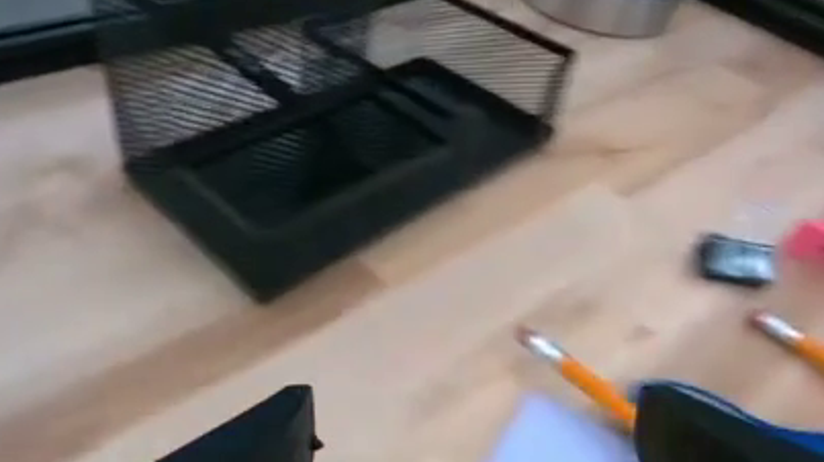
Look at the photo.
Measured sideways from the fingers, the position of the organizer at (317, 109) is 5.8 cm to the left.
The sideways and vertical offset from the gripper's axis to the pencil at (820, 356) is 16.3 cm to the right and 6.3 cm down.
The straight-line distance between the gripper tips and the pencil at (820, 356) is 24.0 cm.
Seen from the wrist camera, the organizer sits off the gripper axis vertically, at 3.6 cm up.
